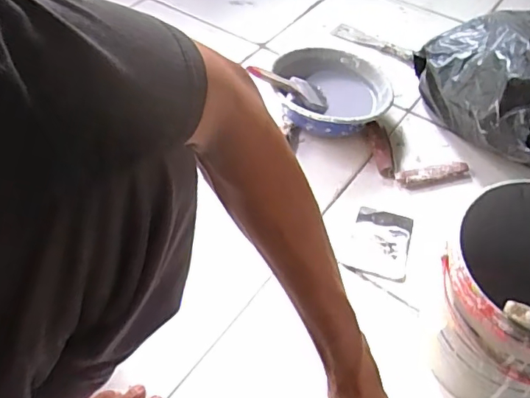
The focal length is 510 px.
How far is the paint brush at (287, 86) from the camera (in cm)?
81.9
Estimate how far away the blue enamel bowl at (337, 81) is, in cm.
85.3
